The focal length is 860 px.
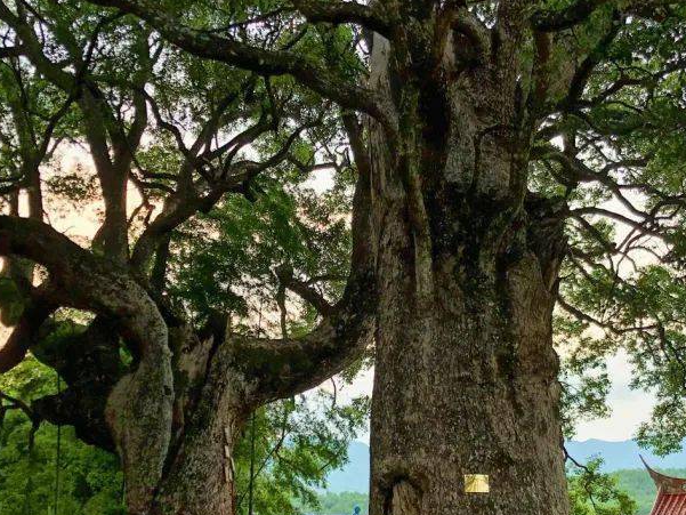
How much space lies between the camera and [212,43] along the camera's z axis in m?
6.23

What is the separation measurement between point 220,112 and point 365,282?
316 centimetres

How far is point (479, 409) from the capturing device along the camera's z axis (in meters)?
6.35

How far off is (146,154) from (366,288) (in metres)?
5.03

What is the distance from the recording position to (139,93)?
11.8 metres

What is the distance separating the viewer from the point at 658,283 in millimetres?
12497

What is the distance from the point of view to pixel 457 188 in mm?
7230

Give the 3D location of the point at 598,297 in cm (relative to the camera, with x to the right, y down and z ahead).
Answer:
(385, 61, 1300)

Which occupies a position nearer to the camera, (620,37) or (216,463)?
(620,37)

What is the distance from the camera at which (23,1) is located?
33.8ft

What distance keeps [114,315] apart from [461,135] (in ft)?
18.5

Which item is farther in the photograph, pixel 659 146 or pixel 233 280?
pixel 233 280

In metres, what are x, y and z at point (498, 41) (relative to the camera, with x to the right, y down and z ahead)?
(1.30, -1.80, 7.45)

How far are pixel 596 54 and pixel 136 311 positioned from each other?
638cm

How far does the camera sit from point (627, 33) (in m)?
8.39

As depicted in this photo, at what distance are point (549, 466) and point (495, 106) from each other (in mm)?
3065

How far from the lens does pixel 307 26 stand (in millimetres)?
10735

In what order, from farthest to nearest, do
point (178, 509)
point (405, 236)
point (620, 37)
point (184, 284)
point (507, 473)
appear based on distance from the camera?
point (184, 284)
point (178, 509)
point (620, 37)
point (405, 236)
point (507, 473)

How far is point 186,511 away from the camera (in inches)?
395

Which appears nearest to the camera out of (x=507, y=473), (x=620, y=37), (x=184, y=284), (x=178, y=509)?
(x=507, y=473)

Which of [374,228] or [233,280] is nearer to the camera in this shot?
[374,228]

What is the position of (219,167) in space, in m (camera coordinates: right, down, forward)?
(-1.82, -1.32, 12.93)

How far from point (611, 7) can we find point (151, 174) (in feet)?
25.8
